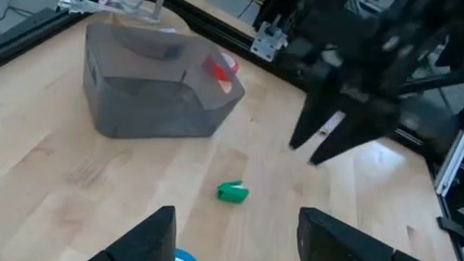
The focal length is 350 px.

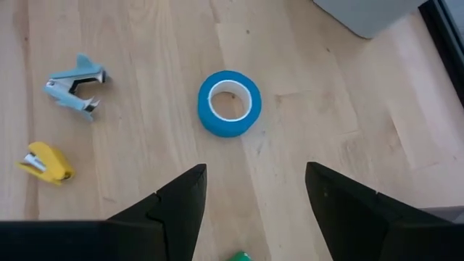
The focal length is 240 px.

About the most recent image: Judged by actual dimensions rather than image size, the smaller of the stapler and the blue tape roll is the stapler.
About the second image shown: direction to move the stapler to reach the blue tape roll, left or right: right
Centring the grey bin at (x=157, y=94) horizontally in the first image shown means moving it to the right.
